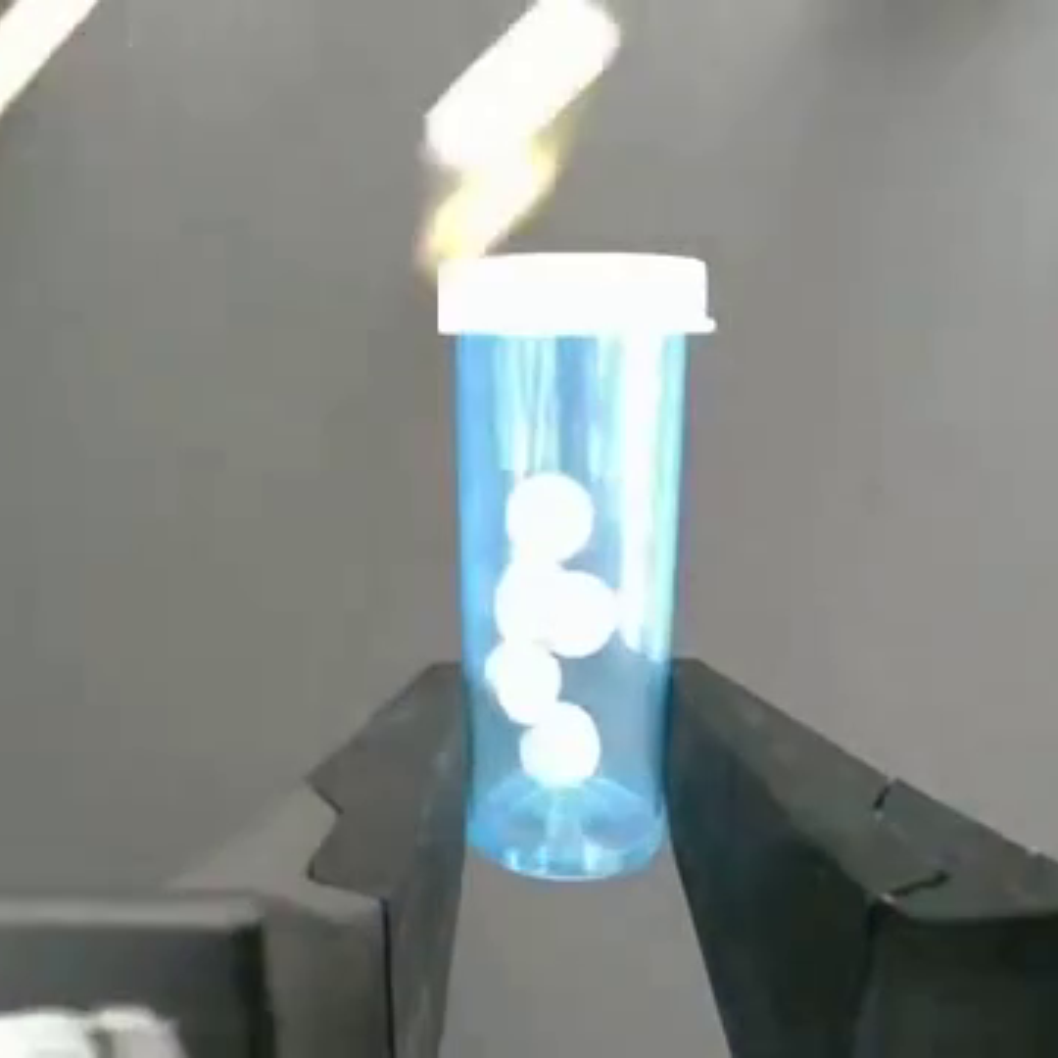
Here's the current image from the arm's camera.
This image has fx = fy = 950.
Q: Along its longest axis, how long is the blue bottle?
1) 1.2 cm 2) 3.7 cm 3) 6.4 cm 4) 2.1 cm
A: 3
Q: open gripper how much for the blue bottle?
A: 2.3 cm.
